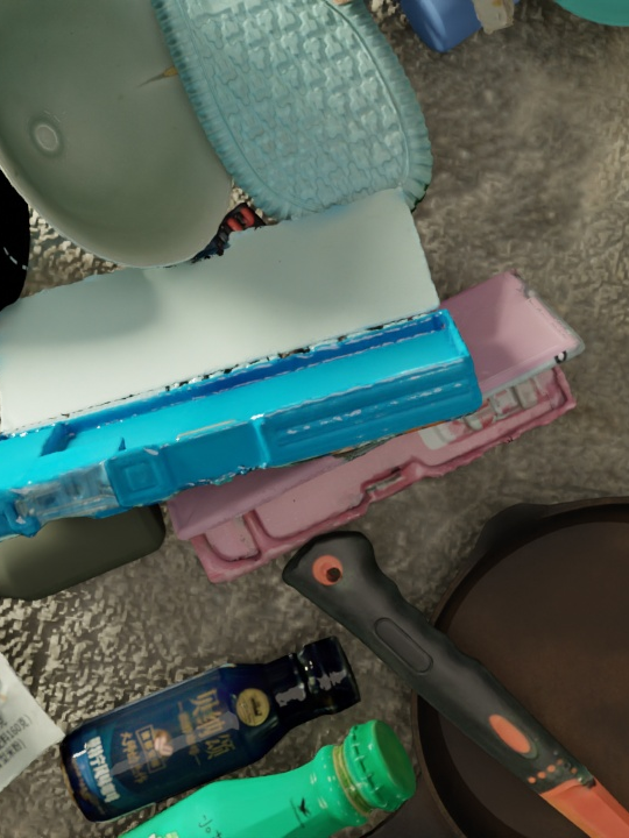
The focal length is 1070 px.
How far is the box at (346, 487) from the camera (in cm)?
57.1
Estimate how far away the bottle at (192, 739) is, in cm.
58.2
